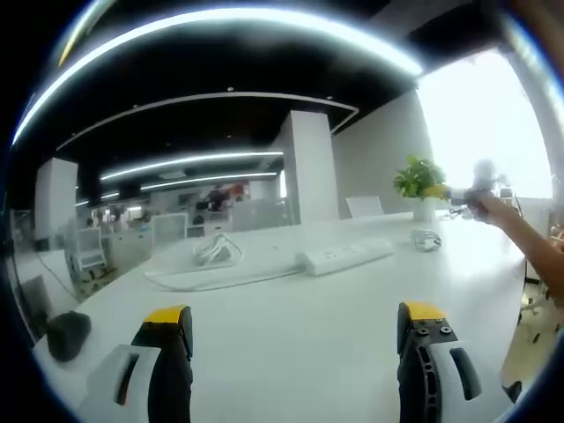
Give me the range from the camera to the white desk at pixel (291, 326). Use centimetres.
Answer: 17.5 cm.
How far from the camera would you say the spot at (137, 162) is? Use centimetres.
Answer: 324.5 cm or so.
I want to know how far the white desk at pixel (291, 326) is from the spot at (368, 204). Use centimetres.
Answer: About 156.6 cm.
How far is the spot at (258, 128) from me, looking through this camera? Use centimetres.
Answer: 351.1 cm, roughly.
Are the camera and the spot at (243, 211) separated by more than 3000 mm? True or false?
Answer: false
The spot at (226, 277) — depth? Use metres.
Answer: 0.316 m or so.
